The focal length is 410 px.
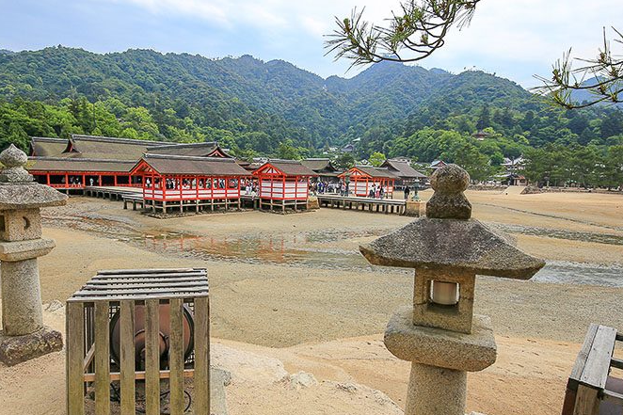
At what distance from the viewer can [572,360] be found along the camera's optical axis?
272 inches

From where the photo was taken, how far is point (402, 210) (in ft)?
109

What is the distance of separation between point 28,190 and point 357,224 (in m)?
22.2

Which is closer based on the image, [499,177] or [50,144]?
[50,144]

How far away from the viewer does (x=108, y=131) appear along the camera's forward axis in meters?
55.8

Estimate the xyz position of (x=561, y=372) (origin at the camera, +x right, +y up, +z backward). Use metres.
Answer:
(3.73, -2.48, -6.34)

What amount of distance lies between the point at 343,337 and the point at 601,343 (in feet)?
16.6

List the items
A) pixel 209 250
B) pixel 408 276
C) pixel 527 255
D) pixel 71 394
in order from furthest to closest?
pixel 209 250
pixel 408 276
pixel 71 394
pixel 527 255

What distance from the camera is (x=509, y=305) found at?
34.1ft

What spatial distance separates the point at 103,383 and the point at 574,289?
515 inches

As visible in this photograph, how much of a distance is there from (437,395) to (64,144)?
4634 centimetres

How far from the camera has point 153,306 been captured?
3.44 m

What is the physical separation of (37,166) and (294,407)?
35561mm

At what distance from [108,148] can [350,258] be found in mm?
34716

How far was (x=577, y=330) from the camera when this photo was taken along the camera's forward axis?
8.94 metres

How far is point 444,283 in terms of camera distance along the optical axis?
281cm

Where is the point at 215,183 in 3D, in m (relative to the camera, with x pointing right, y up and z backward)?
(-6.88, 1.72, -28.89)

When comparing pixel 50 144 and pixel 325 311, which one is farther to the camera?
pixel 50 144

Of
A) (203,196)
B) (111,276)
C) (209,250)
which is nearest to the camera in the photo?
(111,276)

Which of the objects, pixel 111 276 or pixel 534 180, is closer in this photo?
pixel 111 276

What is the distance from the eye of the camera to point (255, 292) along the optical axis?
1027cm

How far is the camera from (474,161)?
64159mm

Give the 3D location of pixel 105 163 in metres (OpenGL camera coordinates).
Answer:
(-18.75, 4.00, -36.20)
